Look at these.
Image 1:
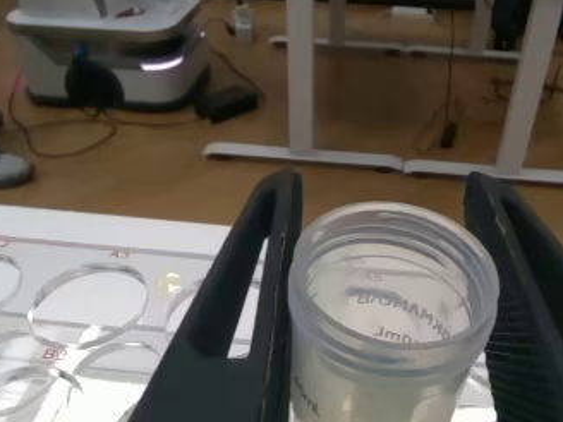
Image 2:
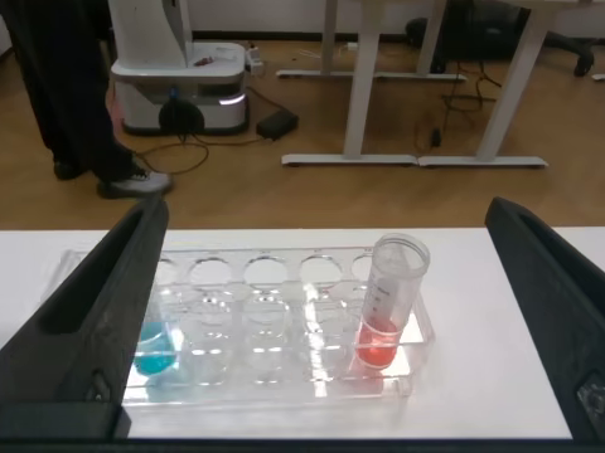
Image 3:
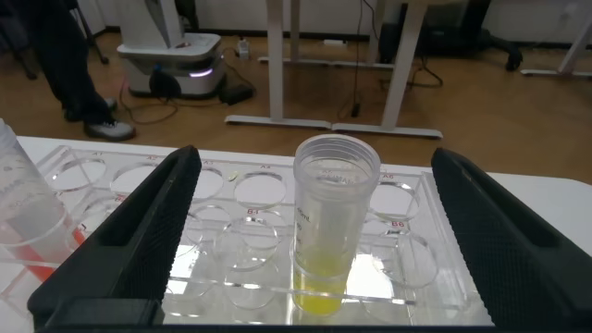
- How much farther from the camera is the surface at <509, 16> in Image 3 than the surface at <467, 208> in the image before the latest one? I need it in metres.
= 1.05
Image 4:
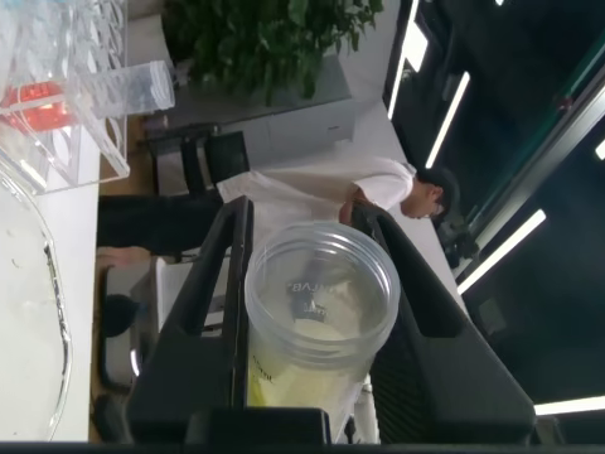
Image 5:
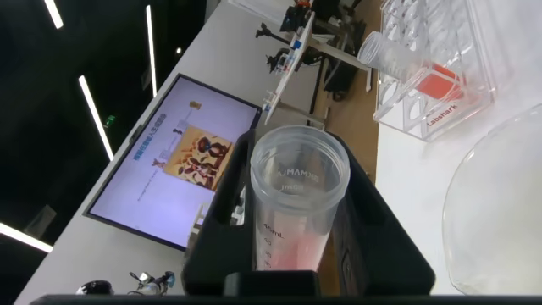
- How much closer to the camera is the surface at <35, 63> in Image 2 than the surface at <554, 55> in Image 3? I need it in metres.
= 1.41
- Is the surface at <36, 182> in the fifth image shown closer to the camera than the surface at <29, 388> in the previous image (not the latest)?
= Nope
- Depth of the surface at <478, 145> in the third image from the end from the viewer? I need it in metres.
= 1.57
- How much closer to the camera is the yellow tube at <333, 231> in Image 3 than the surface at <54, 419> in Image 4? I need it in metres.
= 0.15
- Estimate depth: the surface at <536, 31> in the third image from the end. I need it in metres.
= 2.70
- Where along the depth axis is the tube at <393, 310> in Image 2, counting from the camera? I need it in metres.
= 0.23
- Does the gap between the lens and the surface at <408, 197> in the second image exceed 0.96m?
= Yep
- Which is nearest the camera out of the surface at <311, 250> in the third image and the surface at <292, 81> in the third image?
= surface at <311, 250> in the third image
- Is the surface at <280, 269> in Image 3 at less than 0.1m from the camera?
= Nope
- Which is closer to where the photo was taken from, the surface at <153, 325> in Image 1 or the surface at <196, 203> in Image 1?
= surface at <153, 325> in Image 1
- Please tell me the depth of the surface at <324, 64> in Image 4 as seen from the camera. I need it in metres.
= 3.45
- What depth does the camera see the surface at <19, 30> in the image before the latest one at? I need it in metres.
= 0.31
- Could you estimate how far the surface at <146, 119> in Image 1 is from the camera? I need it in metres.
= 1.93
